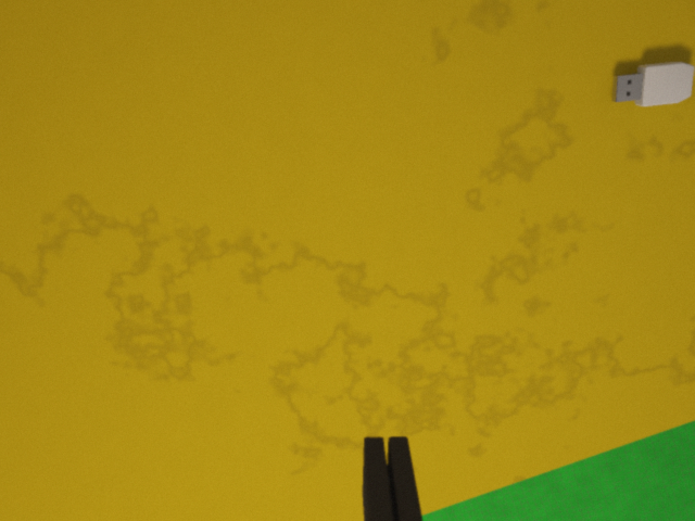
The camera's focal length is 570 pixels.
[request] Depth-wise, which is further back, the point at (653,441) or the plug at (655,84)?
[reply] That would be the point at (653,441).
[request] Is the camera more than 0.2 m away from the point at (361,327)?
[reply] yes
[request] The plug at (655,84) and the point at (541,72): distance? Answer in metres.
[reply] My estimate is 0.052 m.
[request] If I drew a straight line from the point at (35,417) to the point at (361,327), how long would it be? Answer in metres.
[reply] They're about 0.199 m apart.
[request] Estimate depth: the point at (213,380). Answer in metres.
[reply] Approximately 0.326 m.
